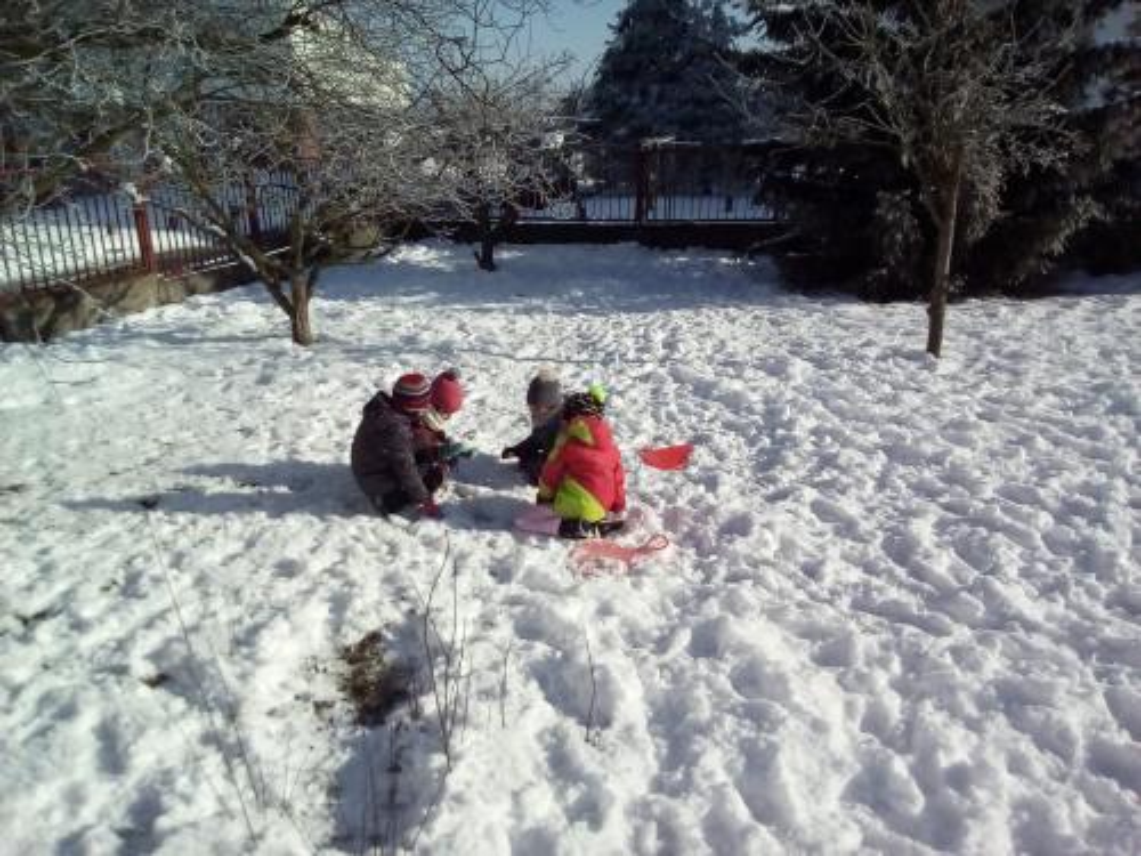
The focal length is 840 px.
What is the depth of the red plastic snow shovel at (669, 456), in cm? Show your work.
Edges: (640, 457), (693, 451)
Physical size ~ 34.9 cm
Size in the image = sqrt((693 - 640)**2 + (457 - 451)**2) = 53 px
Distance = focal length * physical size / size in the image = 840 * 34.9 / 53 = 553.1 cm
